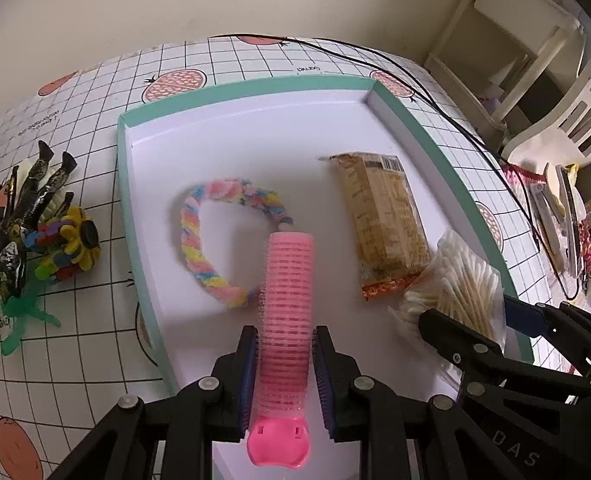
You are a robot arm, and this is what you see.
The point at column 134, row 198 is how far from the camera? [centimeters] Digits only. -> 15.1
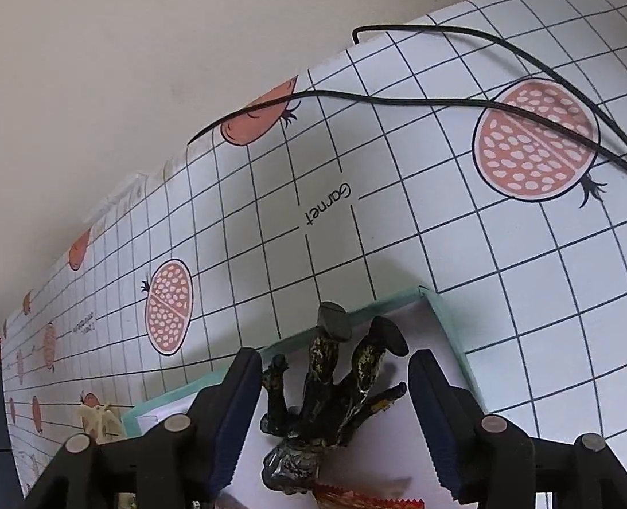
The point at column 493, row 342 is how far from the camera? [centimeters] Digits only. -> 13.2
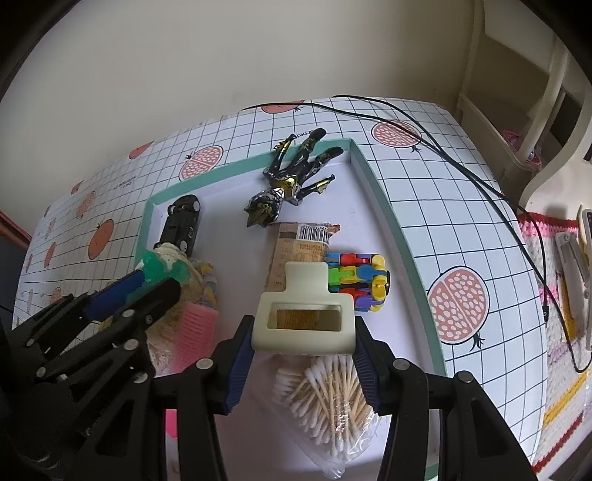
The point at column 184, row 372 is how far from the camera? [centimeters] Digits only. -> 6.9
